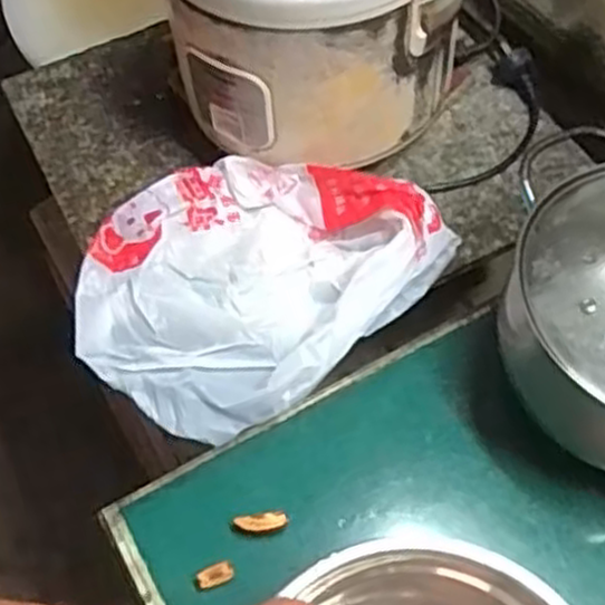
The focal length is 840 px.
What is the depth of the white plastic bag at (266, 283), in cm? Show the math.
Opposite edges: (147, 417), (419, 186)
Physical size ≈ 30.2 cm
Size in pixels = √((419 - 147)² + (417 - 186)²) = 357 px
Distance = focal length × physical size / size in pixels = 840 × 30.2 / 357 = 71.1 cm
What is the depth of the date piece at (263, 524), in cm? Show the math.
Opposite edges: (233, 528), (288, 519)
Physical size ≈ 4.0 cm
Size in pixels = √((288 - 233)² + (528 - 519)²) = 56 px
Distance = focal length × physical size / size in pixels = 840 × 4.0 / 56 = 60.0 cm
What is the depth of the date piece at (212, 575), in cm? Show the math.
Opposite edges: (195, 583), (234, 568)
Physical size ≈ 2.9 cm
Size in pixels = √((234 - 195)² + (583 - 568)²) = 42 px
Distance = focal length × physical size / size in pixels = 840 × 2.9 / 42 = 58.0 cm
